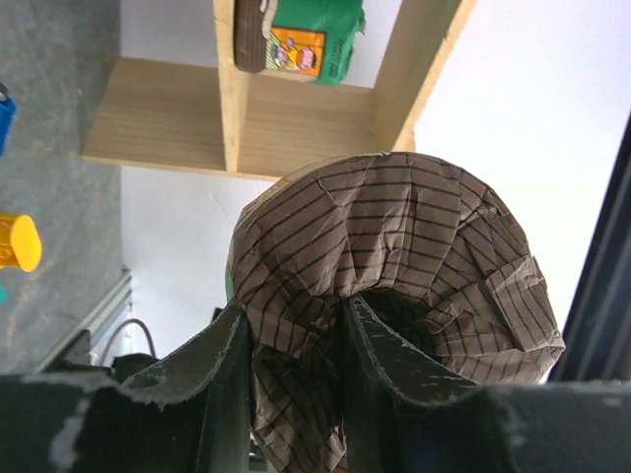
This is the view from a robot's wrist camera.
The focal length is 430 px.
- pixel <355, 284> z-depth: 13 cm
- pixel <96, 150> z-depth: 59 cm
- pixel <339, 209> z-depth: 13 cm
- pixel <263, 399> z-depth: 12 cm
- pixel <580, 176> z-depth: 84 cm
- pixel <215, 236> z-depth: 82 cm
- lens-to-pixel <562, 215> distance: 86 cm
